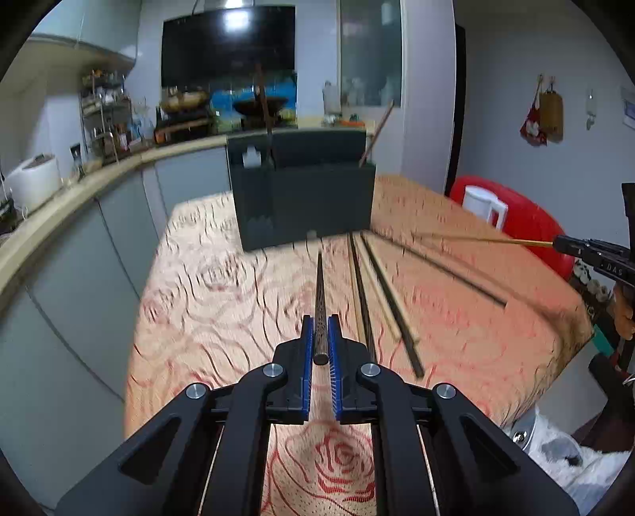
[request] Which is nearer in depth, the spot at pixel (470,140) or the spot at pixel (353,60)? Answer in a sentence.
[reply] Of the spot at pixel (470,140) and the spot at pixel (353,60), nearest the camera position is the spot at pixel (353,60).
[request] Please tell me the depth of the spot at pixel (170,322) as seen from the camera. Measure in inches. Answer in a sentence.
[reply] The range from the camera to the spot at pixel (170,322) is 9.4 inches.
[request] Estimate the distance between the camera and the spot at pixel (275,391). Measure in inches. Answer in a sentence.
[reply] The distance from the camera to the spot at pixel (275,391) is 2.7 inches.
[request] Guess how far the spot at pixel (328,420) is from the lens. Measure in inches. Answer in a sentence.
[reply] From where the picture was taken, the spot at pixel (328,420) is about 6.3 inches away.
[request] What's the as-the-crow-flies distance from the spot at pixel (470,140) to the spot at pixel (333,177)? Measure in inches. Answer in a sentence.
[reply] A straight line from the spot at pixel (470,140) to the spot at pixel (333,177) would be 92.7 inches long.
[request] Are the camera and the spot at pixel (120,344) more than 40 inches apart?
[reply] No.
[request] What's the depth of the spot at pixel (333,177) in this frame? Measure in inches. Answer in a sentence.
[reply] The photo places the spot at pixel (333,177) at a depth of 12.8 inches.
